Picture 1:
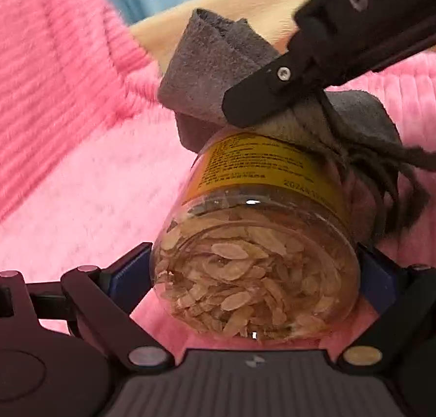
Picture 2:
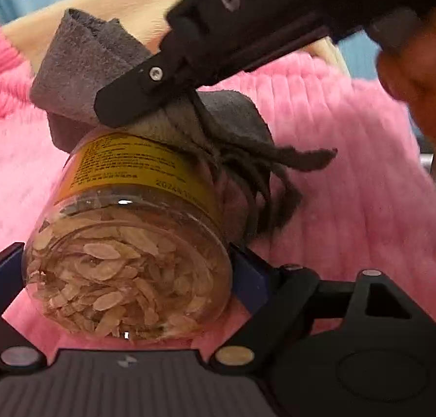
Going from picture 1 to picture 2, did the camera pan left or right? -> right
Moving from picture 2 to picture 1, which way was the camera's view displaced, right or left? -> left
